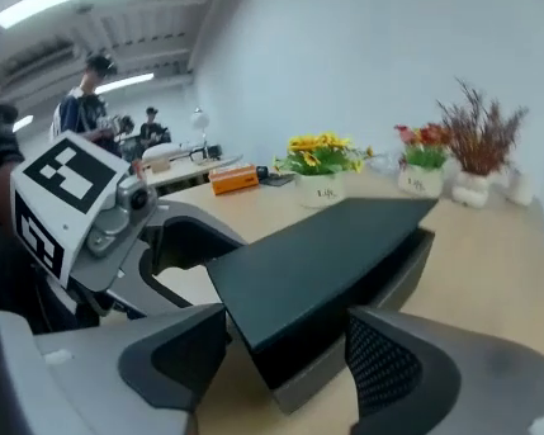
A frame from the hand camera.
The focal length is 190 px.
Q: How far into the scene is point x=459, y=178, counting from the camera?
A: It's roughly 33.1 cm from the lens.
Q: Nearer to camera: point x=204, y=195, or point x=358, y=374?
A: Point x=358, y=374 is closest.
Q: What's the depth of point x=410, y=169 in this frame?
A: That's 41.3 cm.
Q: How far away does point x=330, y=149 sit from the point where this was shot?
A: Roughly 38.2 cm.
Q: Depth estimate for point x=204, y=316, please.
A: 7.0 cm or so.
